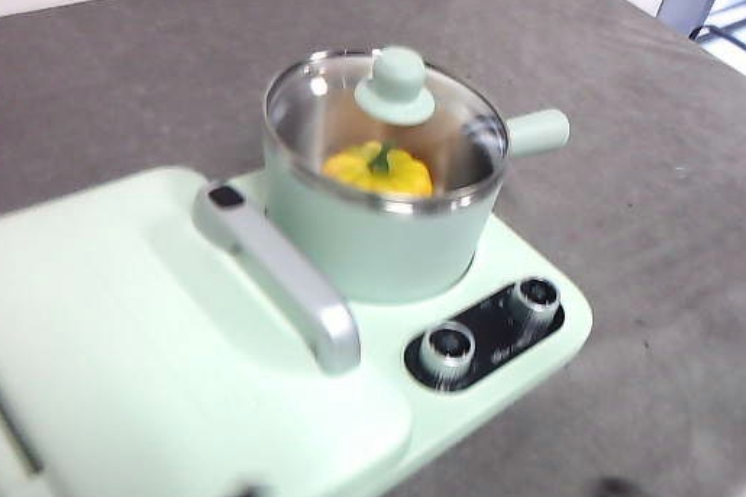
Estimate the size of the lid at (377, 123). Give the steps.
Real size ≈ 15.5 cm
Opposite edges: (265, 97), (505, 153)
Size in pixels = √((505 − 265)² + (153 − 97)²) = 246 px
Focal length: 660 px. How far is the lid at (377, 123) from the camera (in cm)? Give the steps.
Depth = focal length × real size ÷ size in pixels = 660 × 15.5 ÷ 246 = 41.6 cm
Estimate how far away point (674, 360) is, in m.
0.538
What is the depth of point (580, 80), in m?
0.788
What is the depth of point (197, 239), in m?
0.395
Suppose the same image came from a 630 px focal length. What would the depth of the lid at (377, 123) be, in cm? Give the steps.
Depth = focal length × real size ÷ size in pixels = 630 × 15.5 ÷ 246 = 39.7 cm
